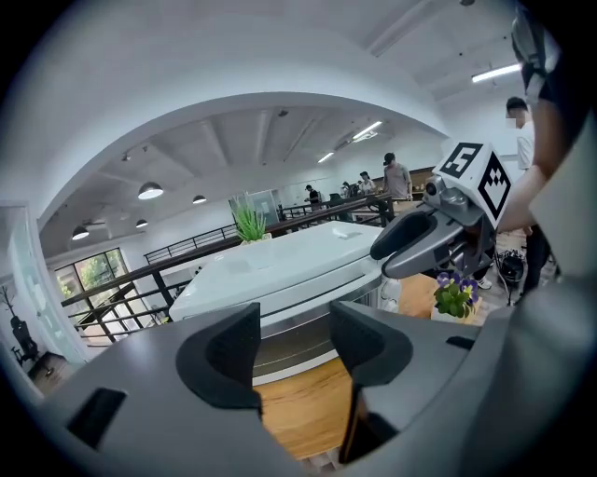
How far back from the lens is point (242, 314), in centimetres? 7.0 centimetres.
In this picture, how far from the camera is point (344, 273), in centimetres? 20.9 centimetres.
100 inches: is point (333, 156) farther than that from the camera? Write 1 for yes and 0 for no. 1
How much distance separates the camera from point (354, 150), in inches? 197.0 inches.
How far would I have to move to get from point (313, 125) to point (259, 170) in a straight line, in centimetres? 270.3 centimetres.
